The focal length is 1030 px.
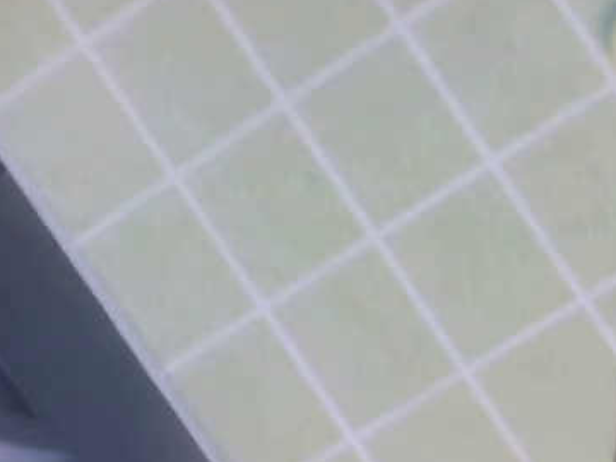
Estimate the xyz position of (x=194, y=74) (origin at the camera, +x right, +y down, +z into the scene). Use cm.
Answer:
(-3.4, -4.7, 30.8)

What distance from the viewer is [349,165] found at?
304 millimetres

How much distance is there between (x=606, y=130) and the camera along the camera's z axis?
29.4cm

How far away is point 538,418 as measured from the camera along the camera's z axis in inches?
11.95

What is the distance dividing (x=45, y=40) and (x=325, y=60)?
0.086m

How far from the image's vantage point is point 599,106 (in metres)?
0.294

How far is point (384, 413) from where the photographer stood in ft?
1.013

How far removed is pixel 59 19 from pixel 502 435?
181 mm

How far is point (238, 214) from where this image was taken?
0.310 metres

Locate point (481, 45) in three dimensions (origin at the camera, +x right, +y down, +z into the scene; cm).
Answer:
(5.0, -5.3, 29.7)

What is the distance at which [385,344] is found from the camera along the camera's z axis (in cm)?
30.7

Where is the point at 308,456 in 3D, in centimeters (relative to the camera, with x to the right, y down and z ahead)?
(0.0, 6.8, 31.3)

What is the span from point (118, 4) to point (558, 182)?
0.140 metres

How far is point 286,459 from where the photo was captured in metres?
0.314

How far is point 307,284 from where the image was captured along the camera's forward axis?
30.9cm

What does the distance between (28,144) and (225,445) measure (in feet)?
0.362

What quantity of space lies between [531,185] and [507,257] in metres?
0.022

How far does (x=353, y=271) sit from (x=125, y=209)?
0.072 meters
